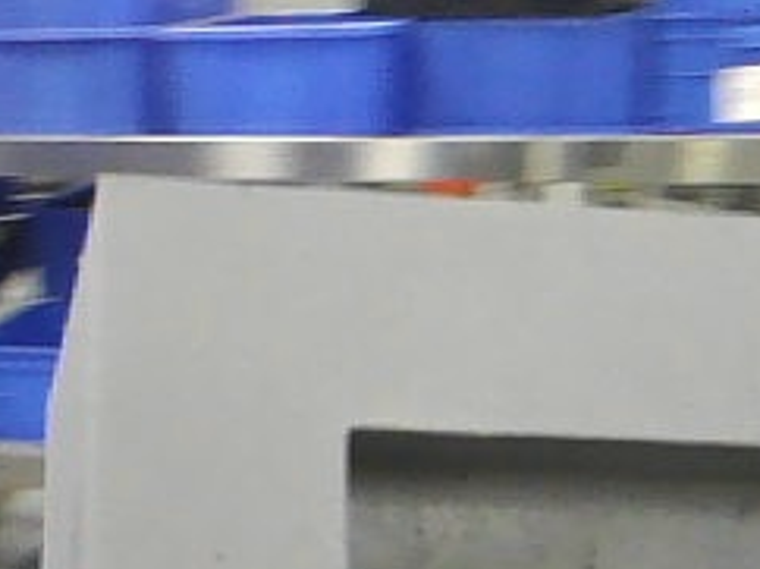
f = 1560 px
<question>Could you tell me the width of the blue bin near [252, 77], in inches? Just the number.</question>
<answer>6.5</answer>
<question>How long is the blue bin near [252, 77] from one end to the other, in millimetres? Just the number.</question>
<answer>373</answer>
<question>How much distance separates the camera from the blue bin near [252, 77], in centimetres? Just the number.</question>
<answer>220.8</answer>
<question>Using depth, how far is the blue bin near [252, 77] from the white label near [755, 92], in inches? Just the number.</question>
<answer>26.6</answer>
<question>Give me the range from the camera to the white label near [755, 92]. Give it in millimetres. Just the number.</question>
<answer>2081</answer>
